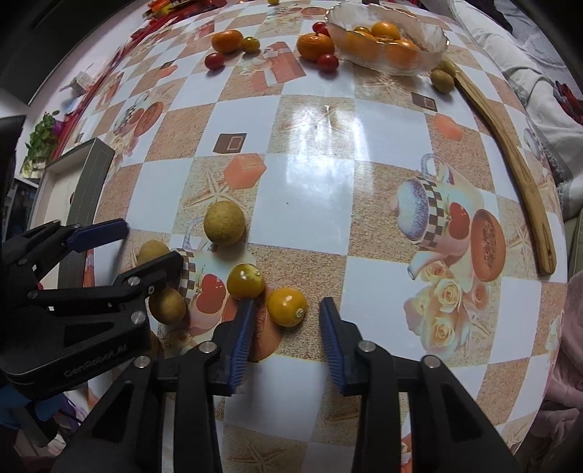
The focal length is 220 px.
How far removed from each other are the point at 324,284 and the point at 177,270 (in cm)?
9.8

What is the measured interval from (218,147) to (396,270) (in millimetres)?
157

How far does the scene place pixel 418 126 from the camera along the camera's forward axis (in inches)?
5.38

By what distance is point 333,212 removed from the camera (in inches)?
5.35

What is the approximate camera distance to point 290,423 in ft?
0.379

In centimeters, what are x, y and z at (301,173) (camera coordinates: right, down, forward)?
(1.0, -5.0, 14.4)

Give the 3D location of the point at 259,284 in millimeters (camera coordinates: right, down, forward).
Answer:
(-14, 20, 123)

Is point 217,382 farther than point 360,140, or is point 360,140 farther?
point 360,140

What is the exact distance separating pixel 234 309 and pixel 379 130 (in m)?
0.163

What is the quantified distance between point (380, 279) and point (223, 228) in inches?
3.77

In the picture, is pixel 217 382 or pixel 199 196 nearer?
pixel 217 382

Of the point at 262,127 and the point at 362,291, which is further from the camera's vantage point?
the point at 262,127

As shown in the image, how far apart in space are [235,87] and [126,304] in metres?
0.205

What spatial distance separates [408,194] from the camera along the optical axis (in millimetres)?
129

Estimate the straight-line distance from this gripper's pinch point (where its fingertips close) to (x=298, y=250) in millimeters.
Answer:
36

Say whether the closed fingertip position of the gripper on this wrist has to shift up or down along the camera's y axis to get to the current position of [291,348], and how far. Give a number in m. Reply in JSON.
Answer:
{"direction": "down", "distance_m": 0.023}

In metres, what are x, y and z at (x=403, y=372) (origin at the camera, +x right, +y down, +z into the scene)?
(0.044, 0.046, 0.066)

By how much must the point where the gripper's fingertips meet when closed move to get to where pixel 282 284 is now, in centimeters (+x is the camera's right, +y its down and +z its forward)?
(-0.3, -1.5, 0.4)

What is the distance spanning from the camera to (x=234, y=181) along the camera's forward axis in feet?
0.498

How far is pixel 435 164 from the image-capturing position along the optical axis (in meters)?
0.129

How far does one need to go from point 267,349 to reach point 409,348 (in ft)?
0.288

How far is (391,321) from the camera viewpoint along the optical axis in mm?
118

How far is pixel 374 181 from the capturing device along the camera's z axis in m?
0.135

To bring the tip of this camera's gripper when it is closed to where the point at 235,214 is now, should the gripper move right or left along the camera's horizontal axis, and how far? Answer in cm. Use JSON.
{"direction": "left", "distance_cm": 3.0}

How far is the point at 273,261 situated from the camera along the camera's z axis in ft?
0.449
